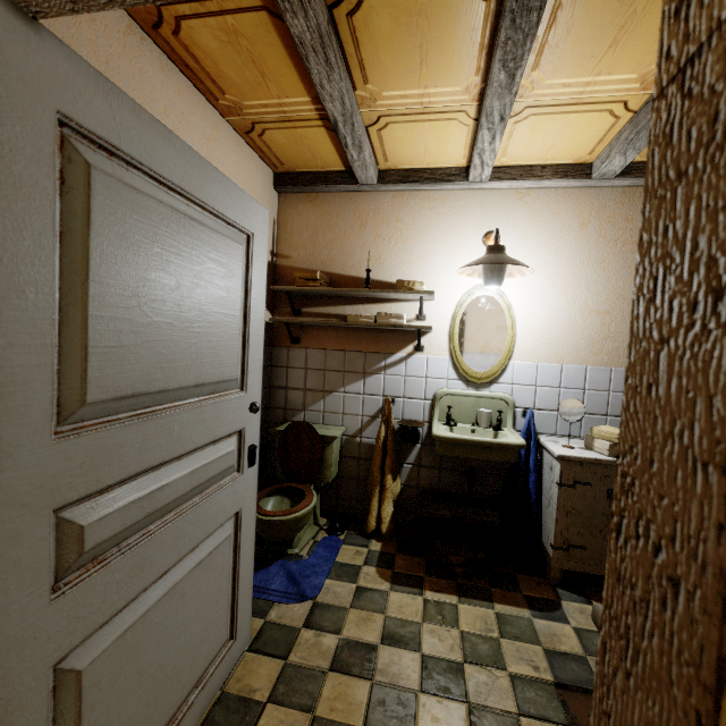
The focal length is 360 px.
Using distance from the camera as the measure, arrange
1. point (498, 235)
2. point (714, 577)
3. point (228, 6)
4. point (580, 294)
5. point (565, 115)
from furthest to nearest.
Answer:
point (580, 294)
point (498, 235)
point (565, 115)
point (228, 6)
point (714, 577)

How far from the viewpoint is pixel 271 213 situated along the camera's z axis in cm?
309

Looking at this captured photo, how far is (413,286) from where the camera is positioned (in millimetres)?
2713

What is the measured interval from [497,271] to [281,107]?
172cm

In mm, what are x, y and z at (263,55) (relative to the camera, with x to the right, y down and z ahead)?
(-490, -1520, 1792)

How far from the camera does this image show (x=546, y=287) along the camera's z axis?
2799 mm

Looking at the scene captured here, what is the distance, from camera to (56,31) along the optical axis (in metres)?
1.32

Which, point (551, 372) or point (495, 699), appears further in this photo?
point (551, 372)

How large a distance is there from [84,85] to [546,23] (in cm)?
176

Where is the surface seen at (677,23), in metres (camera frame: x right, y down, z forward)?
(0.40, -0.43, 0.46)

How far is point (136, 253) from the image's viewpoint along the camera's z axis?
969 mm

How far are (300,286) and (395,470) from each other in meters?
1.68

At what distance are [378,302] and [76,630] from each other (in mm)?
2598

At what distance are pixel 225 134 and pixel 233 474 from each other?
2.15m

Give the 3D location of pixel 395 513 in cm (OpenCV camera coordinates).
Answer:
(28, 129, 310)

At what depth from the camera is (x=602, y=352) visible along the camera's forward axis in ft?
9.00

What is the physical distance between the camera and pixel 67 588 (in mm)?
851

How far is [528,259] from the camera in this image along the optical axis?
9.23 feet

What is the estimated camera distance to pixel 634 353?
51 centimetres

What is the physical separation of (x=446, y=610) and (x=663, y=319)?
2.26 metres

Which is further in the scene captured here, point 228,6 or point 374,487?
point 374,487

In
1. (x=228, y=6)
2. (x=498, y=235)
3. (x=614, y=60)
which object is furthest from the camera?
(x=498, y=235)

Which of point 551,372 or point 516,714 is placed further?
point 551,372
